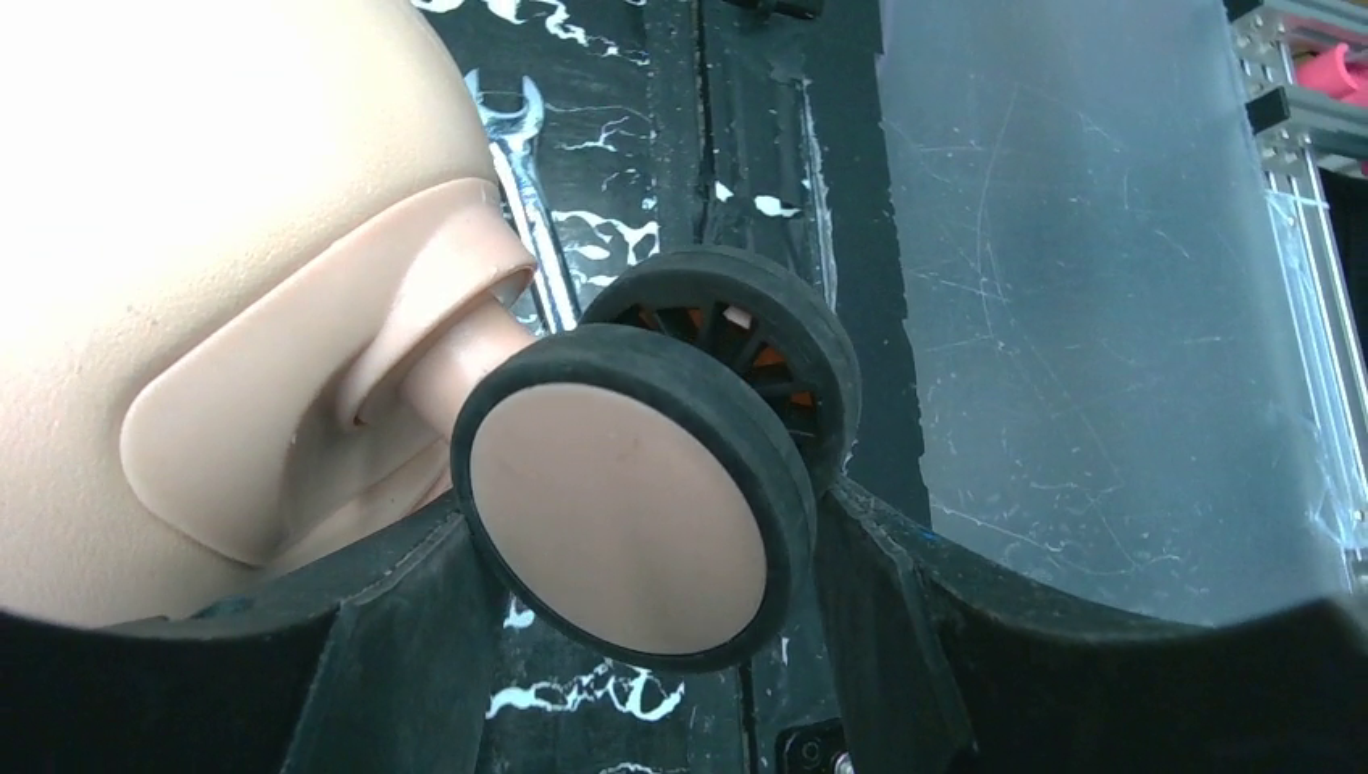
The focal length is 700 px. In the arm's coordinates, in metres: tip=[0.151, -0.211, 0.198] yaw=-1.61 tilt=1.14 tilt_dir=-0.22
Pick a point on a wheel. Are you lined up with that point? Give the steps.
Wheel: at (629, 474)
Spot straight below the gripper: (660, 476)
Error right in the picture ≈ -0.022 m
Error up in the picture ≈ -0.006 m
Picture right, in the arm's axes = (cos(yaw), sin(yaw)) = (cos(-1.61), sin(-1.61)) = (-0.039, -0.999)
Picture up, in the arm's axes = (-sin(yaw), cos(yaw)) = (0.999, -0.039)
Move = error right × picture right + error up × picture up = -0.022 × (-0.039, -0.999) + (-0.006) × (0.999, -0.039) = (-0.005, 0.022) m
Goal = tip + move = (0.151, -0.211) + (-0.005, 0.022) = (0.146, -0.189) m
Distance to move = √((-0.005)² + 0.022²) = 0.023 m
Lined up (within 0.02 m)? 0.023 ≥ 0.02, so no
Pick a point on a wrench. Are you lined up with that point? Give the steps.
Wrench: at (510, 128)
Spot straight below the gripper: (660, 476)
Error right in the picture ≈ -0.015 m
Error up in the picture ≈ 0.191 m
Picture right, in the arm's axes = (cos(yaw), sin(yaw)) = (cos(-1.61), sin(-1.61)) = (-0.039, -0.999)
Picture up, in the arm's axes = (-sin(yaw), cos(yaw)) = (0.999, -0.039)
Move = error right × picture right + error up × picture up = -0.015 × (-0.039, -0.999) + 0.191 × (0.999, -0.039) = (0.191, 0.008) m
Goal = tip + move = (0.151, -0.211) + (0.191, 0.008) = (0.342, -0.203) m
Distance to move = √(0.191² + 0.008²) = 0.191 m
Lined up (within 0.02 m)? 0.191 ≥ 0.02, so no
